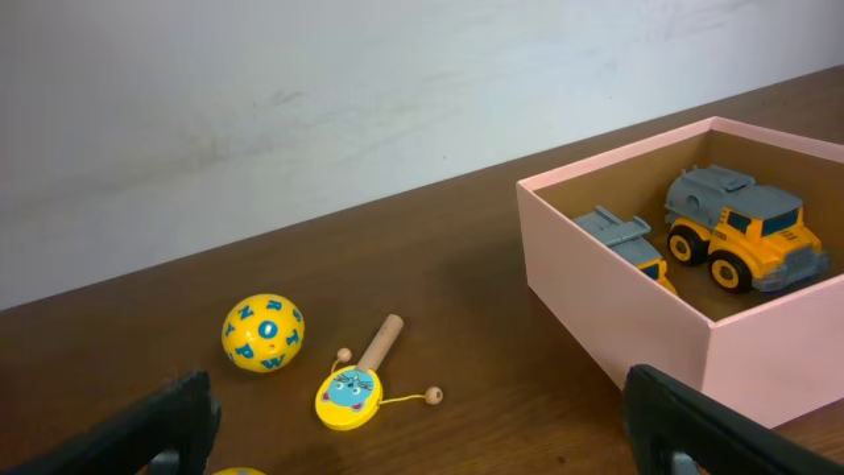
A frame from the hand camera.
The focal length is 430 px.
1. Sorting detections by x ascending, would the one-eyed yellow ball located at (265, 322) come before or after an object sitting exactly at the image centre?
Before.
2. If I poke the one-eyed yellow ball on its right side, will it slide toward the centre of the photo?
No.
